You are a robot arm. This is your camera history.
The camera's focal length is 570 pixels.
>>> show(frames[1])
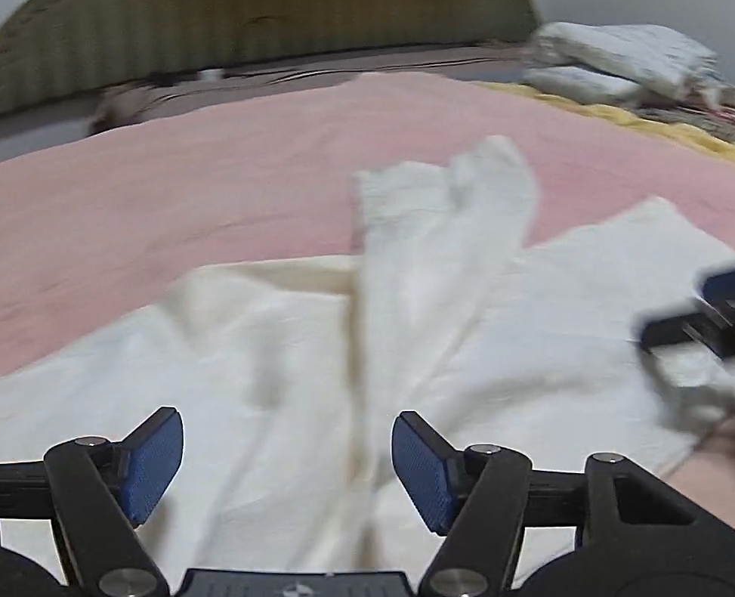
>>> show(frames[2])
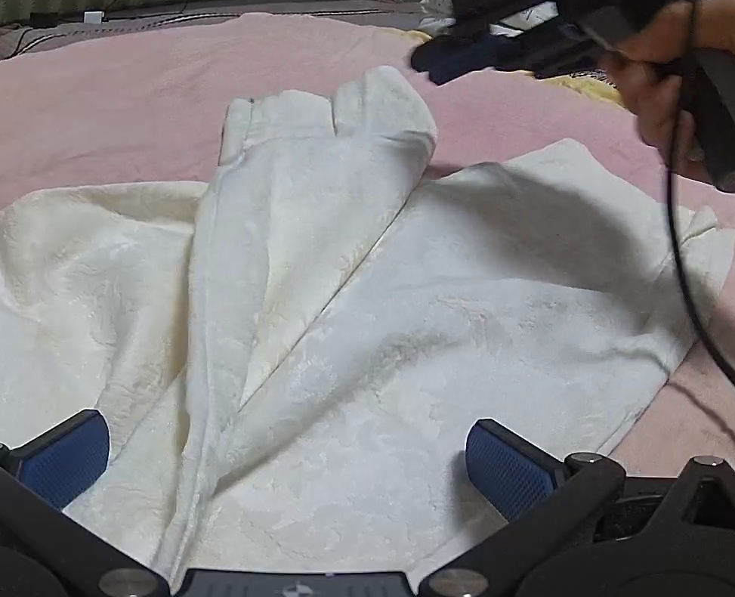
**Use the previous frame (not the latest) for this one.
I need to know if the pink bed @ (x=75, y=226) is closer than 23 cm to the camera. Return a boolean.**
false

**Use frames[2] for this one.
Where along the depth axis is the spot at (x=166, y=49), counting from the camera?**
By my estimate, the spot at (x=166, y=49) is 57.1 cm from the camera.

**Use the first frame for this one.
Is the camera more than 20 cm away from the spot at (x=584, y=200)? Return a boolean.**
true

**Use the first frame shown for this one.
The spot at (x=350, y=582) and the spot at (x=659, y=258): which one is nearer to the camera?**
Out of the spot at (x=350, y=582) and the spot at (x=659, y=258), closest to the camera is the spot at (x=350, y=582).

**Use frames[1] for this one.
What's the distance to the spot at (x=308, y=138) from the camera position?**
From the lens, the spot at (x=308, y=138) is about 60.1 cm away.

